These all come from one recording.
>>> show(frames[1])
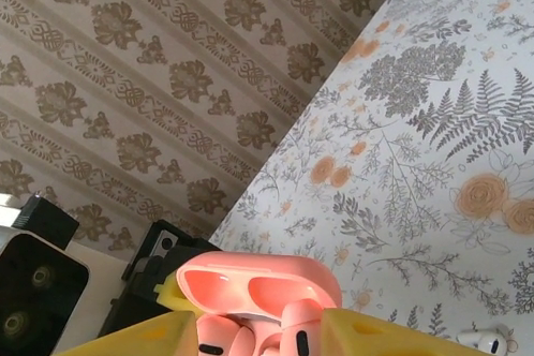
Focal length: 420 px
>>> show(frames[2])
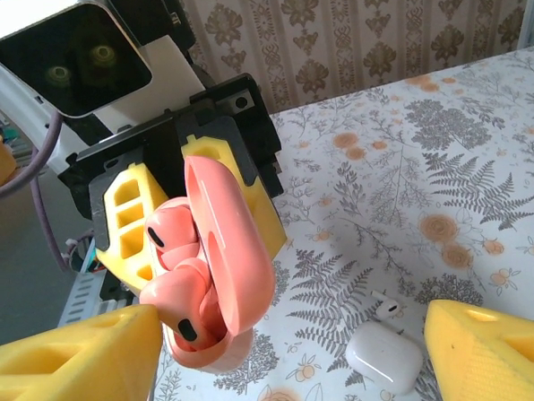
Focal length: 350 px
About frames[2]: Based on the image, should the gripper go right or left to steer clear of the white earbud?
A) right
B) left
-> B
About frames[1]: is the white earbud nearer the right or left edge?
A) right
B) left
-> A
